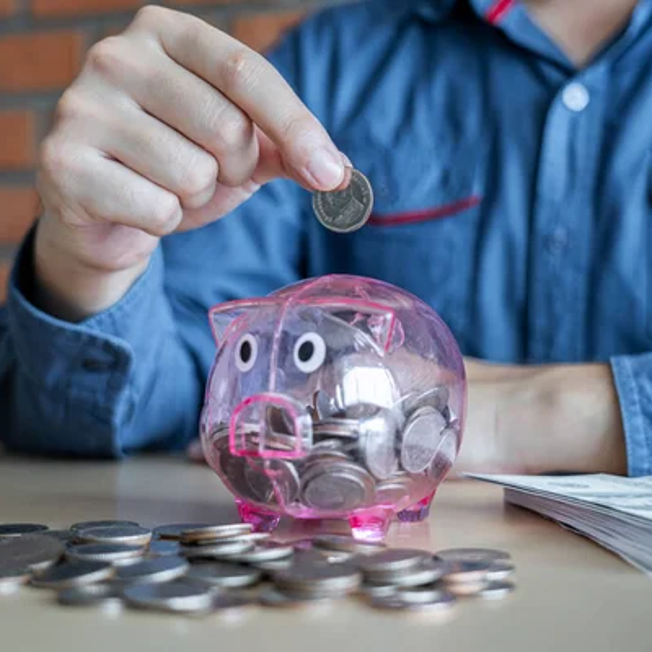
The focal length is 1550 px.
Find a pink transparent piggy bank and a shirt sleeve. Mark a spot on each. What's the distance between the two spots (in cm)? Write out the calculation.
Pink transparent piggy bank: pixel (334, 403), depth ≈ 47.7 cm
Shirt sleeve: pixel (132, 336), depth ≈ 68.2 cm
Gap across the image ≈ 9.5 cm
Depth gap = 68.2 - 47.7 = 20.5 cm
Distance = sqrt(gap across the image^2 + depth gap^2) = sqrt(9.5^2 + 20.5^2) = 22.6 cm
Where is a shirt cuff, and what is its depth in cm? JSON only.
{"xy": [88, 341], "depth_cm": 66.1}
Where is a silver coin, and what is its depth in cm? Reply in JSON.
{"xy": [168, 597], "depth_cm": 41.4}
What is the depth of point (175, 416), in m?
0.744
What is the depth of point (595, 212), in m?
0.766
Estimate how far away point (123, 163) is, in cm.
56.8
